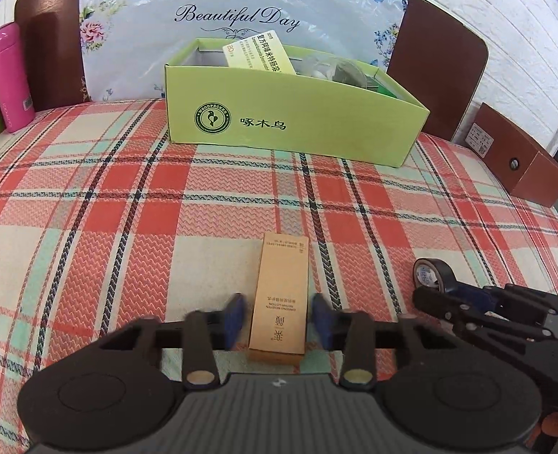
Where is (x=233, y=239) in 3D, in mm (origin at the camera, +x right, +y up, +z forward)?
(-34, -9, 197)

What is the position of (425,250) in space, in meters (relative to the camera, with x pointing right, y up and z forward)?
(0.143, -0.022, 0.231)

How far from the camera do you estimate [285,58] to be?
0.26m

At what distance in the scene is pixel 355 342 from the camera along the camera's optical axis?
77mm

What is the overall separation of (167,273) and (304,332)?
0.328 feet

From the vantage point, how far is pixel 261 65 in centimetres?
25.7

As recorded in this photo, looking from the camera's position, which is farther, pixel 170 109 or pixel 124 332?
pixel 170 109

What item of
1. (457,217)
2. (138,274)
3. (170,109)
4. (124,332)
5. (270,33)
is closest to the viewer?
(124,332)

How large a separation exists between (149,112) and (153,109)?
1.1cm

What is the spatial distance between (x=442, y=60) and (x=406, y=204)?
1.013ft

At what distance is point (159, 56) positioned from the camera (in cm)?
30.6

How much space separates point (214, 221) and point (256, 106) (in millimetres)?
120

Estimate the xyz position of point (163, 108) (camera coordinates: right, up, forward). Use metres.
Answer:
(-0.157, 0.163, 0.315)

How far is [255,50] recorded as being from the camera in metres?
0.26

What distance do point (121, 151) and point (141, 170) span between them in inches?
1.80

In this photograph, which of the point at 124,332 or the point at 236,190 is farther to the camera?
the point at 236,190

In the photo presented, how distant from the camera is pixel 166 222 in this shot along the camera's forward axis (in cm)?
19.5

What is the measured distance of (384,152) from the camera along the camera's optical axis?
291mm

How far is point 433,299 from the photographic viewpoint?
0.534 feet

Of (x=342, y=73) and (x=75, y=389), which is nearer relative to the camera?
(x=75, y=389)

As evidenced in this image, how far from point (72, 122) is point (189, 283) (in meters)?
0.31

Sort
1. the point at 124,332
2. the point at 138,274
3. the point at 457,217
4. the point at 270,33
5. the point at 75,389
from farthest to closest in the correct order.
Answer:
the point at 457,217 > the point at 270,33 > the point at 138,274 > the point at 124,332 > the point at 75,389

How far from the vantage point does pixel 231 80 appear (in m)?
0.21
